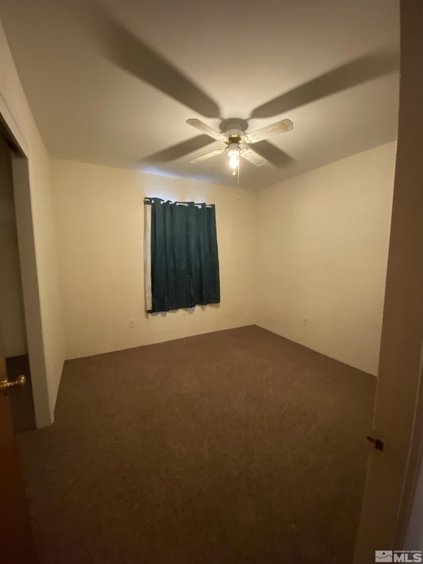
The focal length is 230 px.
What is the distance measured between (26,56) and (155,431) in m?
2.54

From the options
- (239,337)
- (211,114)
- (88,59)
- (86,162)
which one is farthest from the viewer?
(239,337)

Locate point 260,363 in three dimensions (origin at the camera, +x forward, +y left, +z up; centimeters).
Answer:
(279, -59, -100)

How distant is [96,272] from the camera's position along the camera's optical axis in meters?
3.00

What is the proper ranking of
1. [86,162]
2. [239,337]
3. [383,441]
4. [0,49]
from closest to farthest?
[383,441] < [0,49] < [86,162] < [239,337]

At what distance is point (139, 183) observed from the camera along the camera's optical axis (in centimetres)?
313

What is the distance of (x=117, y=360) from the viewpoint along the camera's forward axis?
2.90 meters

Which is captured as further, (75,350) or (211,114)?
(75,350)

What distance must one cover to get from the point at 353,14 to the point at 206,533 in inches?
101

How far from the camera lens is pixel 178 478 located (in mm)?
1382

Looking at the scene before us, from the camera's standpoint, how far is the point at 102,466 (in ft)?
4.78

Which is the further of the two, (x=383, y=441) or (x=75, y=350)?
(x=75, y=350)

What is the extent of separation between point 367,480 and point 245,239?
362cm

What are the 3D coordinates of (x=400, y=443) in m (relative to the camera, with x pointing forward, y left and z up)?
(0.54, -0.45, -0.38)

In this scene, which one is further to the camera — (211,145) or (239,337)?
(239,337)

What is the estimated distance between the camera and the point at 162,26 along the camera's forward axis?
113cm

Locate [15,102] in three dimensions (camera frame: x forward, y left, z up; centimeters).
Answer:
(135, 116, 107)

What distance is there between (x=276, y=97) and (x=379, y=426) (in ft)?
6.53

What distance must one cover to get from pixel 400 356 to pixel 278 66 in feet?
5.57

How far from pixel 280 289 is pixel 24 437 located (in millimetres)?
3358

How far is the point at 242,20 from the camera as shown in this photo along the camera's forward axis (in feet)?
3.61

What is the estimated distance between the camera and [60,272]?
111 inches

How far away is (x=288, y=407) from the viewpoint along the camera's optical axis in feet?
6.63
